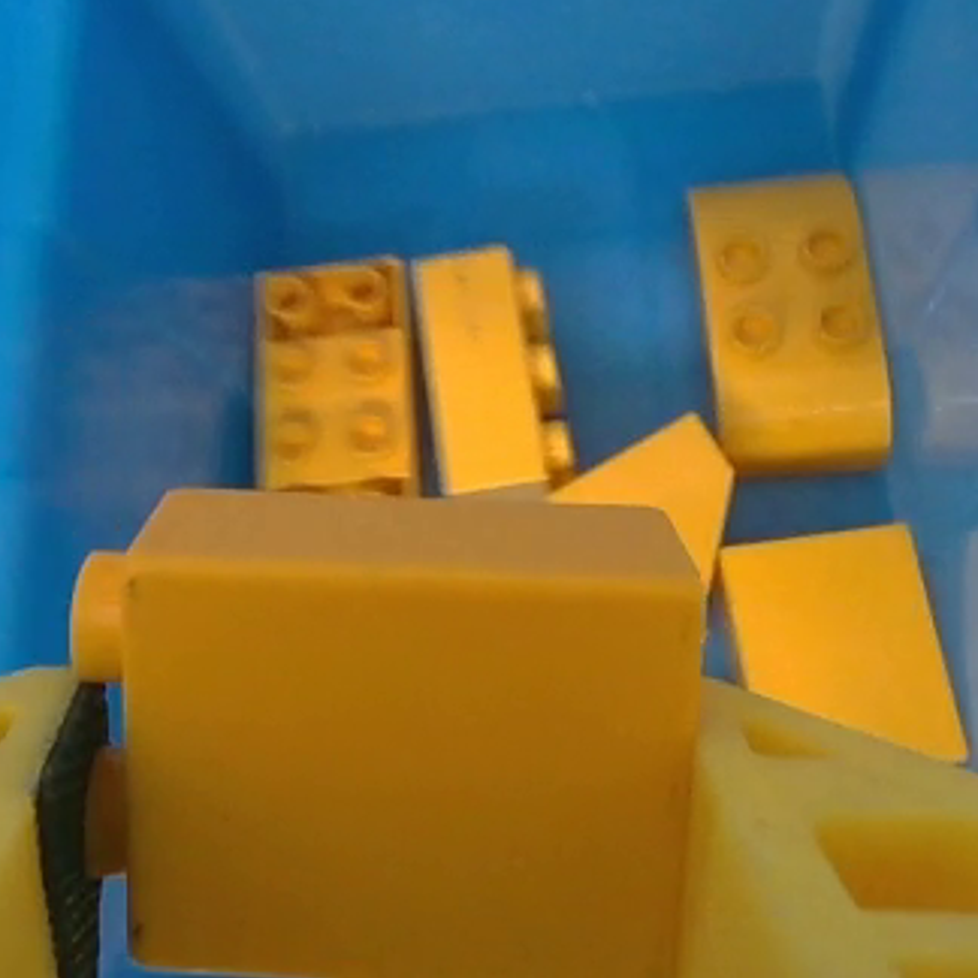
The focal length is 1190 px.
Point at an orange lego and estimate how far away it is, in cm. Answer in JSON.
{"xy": [801, 381], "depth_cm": 22.4}
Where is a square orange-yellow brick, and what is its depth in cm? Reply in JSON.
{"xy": [834, 629], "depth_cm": 19.8}
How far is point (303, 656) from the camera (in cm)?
7.7
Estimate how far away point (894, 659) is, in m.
0.19
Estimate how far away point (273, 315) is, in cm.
25.2
